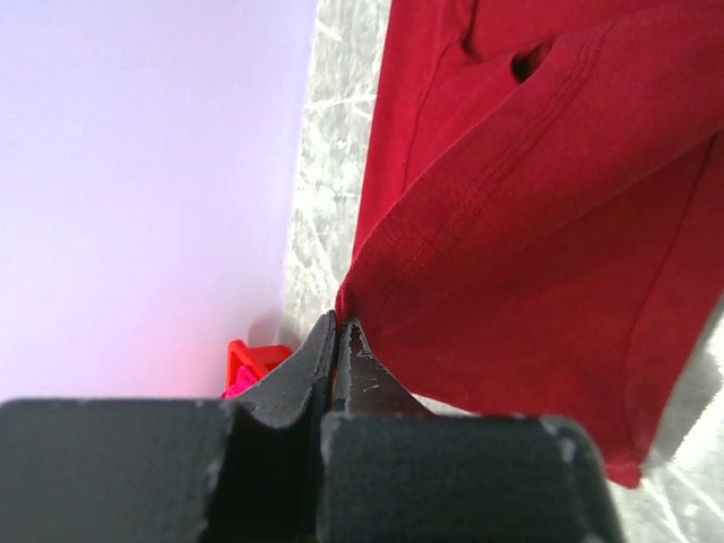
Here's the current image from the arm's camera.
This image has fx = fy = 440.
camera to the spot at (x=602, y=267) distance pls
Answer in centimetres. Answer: 24.7 centimetres.
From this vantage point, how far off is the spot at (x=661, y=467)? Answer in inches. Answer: 10.2 inches.
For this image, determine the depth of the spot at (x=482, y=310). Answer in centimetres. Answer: 24.7 centimetres.
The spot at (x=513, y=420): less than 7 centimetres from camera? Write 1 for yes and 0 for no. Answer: 1
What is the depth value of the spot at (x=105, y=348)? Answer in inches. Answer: 20.4 inches.
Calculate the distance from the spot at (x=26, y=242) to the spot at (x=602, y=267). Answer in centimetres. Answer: 49.8 centimetres.
